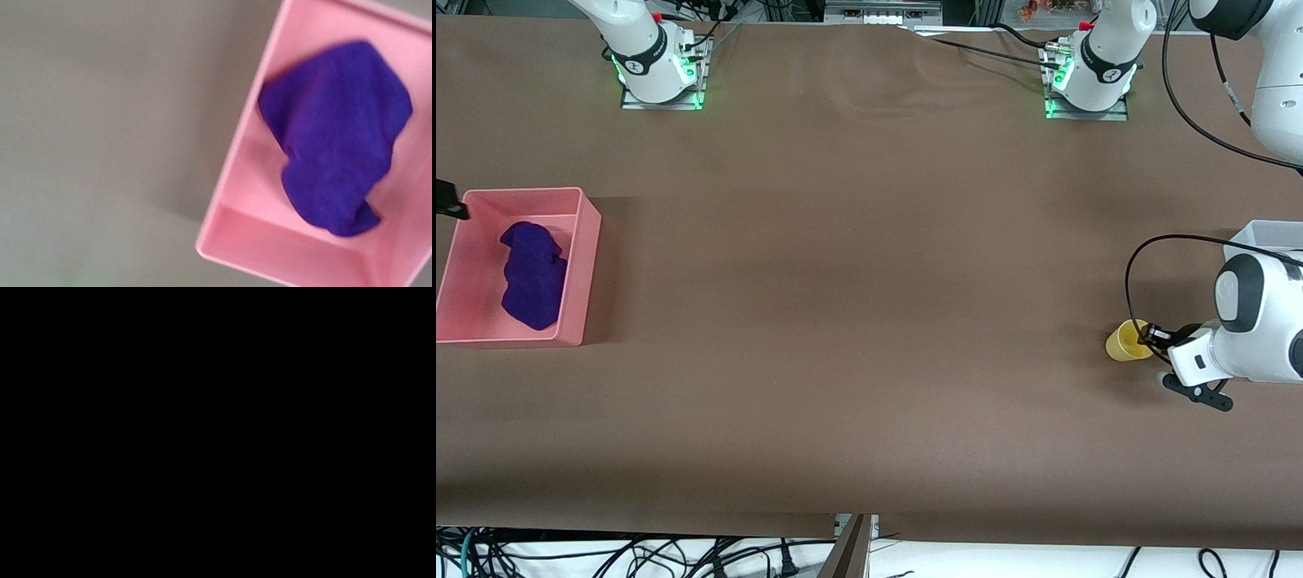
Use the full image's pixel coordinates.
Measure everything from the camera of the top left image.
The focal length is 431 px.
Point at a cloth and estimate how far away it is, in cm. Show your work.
Position in the image: (337, 150)
Edges: (288, 158), (409, 119)
Size in pixels = sqrt((409 - 288)^2 + (158 - 119)^2) = 127 px
Real size ≈ 14.5 cm
Distance from the camera = focal length * real size / size in pixels = 431 * 14.5 / 127 = 49.2 cm
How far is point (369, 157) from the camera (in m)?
0.499
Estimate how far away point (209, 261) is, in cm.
63.9
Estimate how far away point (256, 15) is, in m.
0.470
